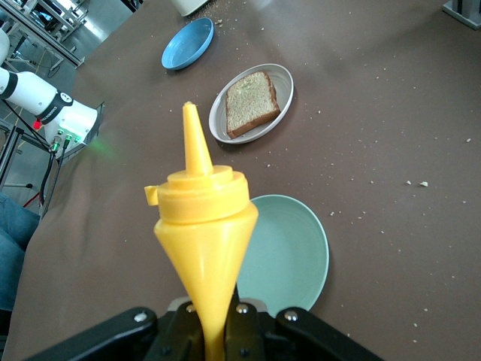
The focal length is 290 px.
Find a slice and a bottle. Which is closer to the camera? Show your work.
Slice: at (251, 101), depth ≈ 59.0 cm
Bottle: at (204, 227), depth ≈ 11.0 cm
Comparison: 11.0 < 59.0
Answer: bottle
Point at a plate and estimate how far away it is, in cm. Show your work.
Position in the image: (279, 74)
Edges: (217, 139), (287, 69)
Apparent size = √((287 - 217)² + (139 - 69)²) = 99 px
Real size ≈ 19.8 cm
Depth = focal length · real size / apparent size = 290 · 19.8 / 99 = 58.0 cm
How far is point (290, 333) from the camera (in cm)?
10.2
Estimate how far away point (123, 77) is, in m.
1.09
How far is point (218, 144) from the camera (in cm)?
62.4
